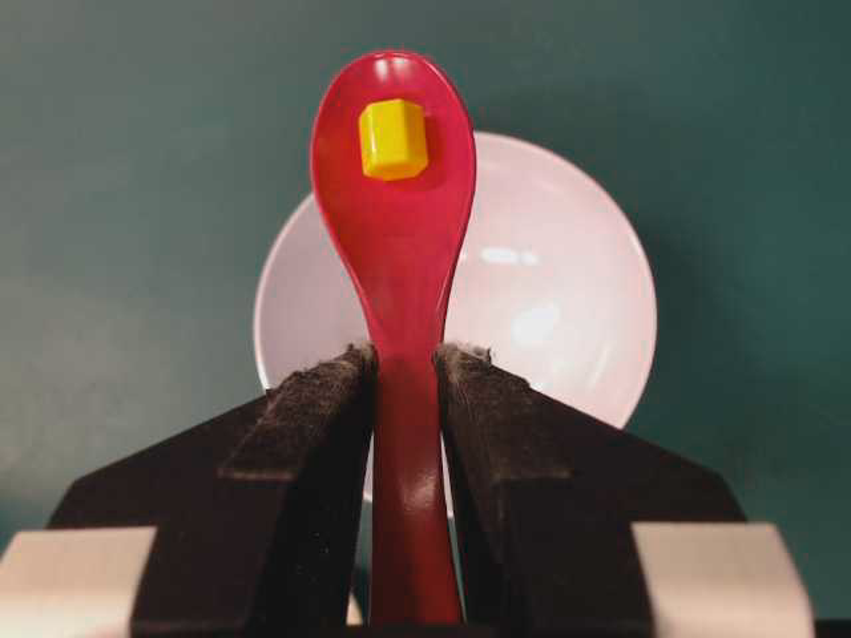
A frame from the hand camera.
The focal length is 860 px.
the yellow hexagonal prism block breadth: 1.2 cm.
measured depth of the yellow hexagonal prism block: 15.3 cm.
